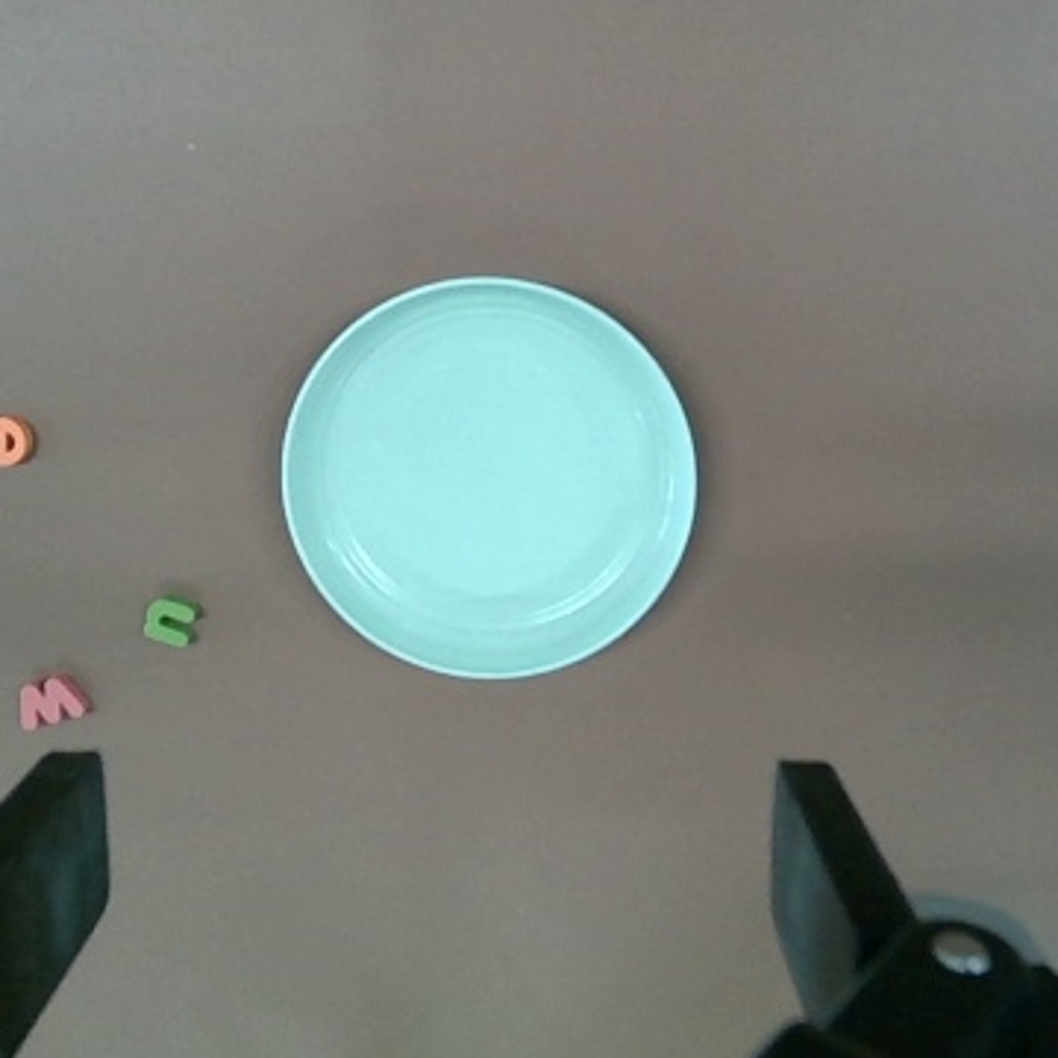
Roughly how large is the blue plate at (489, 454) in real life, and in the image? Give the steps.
Actual size ≈ 19.8 cm
Opposite edges: (283, 479), (695, 479)
Size in pixels = 695 − 283 = 412 px
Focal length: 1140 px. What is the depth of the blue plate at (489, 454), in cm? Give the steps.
Distance = focal length × actual size / size in pixels = 1140 × 19.8 / 412 = 54.8 cm
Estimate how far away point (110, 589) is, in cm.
59.3
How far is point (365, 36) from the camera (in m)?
0.535
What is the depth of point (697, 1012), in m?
0.617
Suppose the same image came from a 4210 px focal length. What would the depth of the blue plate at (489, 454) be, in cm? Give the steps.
Distance = focal length × actual size / size in pixels = 4210 × 19.8 / 412 = 202.3 cm
